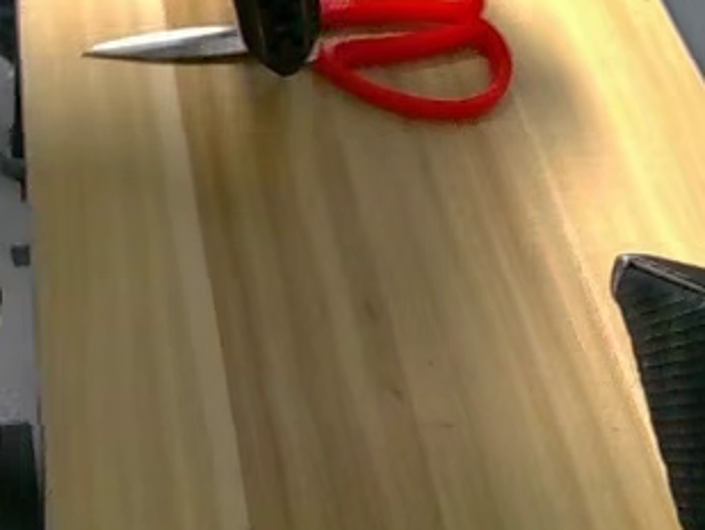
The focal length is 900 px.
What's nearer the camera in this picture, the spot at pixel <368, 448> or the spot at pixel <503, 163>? the spot at pixel <368, 448>
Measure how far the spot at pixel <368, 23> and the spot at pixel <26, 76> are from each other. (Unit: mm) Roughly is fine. about 138 millimeters
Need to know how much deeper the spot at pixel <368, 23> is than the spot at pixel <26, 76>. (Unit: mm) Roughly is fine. about 65 millimeters
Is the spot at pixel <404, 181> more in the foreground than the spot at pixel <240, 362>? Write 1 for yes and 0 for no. 0
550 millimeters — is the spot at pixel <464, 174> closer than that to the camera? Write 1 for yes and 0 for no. 1
